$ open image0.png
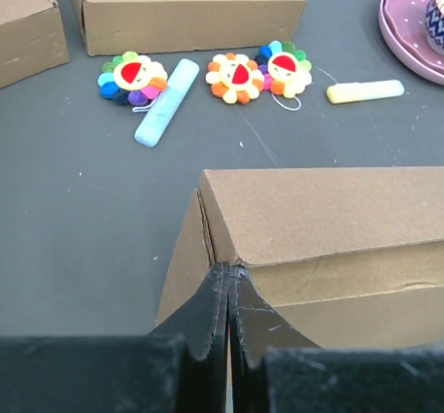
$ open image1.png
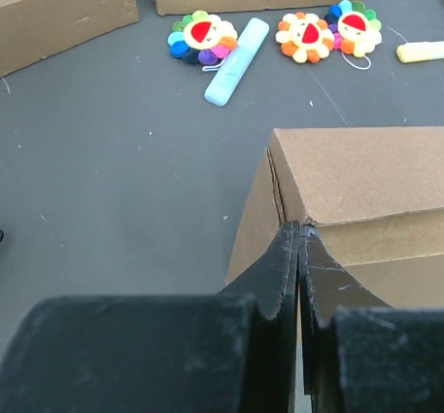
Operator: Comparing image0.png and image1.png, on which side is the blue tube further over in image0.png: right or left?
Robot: left
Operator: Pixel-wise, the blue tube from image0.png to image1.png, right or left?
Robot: right
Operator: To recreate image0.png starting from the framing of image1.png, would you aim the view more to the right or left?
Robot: right
